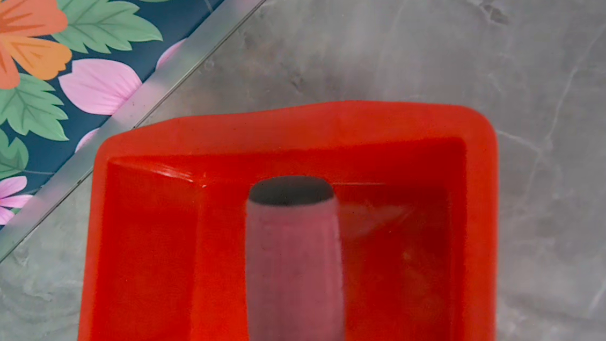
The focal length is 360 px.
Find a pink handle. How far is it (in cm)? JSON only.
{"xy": [295, 271], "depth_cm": 6.8}
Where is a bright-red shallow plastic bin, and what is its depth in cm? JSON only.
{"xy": [428, 296], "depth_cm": 13.7}
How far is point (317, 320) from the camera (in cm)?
6.9
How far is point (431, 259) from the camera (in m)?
0.137
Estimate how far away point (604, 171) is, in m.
0.124
